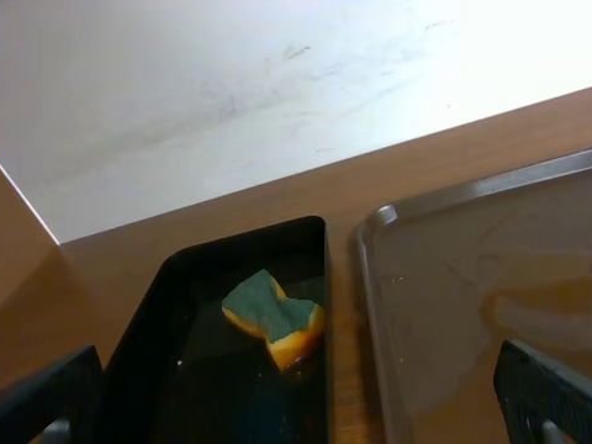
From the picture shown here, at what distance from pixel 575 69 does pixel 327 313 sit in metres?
0.52

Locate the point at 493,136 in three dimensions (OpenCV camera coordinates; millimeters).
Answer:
(262, -113, 523)

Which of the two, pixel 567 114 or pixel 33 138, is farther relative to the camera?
pixel 33 138

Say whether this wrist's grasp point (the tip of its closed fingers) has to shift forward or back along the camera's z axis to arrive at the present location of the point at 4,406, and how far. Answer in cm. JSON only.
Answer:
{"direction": "back", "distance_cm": 3.0}

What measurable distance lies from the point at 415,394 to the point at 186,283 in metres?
0.28

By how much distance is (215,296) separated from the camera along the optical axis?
43.3cm

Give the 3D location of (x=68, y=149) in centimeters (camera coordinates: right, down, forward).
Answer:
(-37.4, -11.9, 66.0)

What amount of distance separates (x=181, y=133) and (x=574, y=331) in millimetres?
561

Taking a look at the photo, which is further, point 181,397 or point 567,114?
point 567,114

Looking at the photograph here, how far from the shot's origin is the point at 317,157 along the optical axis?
2.088 feet

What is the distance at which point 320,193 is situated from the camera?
0.56 metres

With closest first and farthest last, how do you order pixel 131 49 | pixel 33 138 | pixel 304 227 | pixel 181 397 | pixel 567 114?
pixel 181 397
pixel 304 227
pixel 567 114
pixel 131 49
pixel 33 138

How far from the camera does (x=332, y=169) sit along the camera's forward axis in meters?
0.61

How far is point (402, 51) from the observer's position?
54.4 cm

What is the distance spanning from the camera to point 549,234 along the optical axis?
1.106ft

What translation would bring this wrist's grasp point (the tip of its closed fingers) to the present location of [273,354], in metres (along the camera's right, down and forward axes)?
(-0.018, 0.067, 0.209)

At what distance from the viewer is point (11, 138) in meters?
0.66

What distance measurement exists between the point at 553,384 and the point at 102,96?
0.67m

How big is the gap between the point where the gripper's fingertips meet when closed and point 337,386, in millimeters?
211

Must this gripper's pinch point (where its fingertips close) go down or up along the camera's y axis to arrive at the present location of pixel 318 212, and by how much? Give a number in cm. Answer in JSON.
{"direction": "up", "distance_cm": 4.6}

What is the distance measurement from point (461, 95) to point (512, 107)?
0.08 meters

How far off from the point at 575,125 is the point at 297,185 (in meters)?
0.37

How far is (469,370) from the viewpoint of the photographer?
25.9 centimetres

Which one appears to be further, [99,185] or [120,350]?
[99,185]

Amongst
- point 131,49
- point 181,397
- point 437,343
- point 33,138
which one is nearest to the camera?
point 437,343

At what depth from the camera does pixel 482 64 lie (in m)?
0.55

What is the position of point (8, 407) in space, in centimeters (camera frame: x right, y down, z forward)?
(-4.7, 3.0, 6.5)
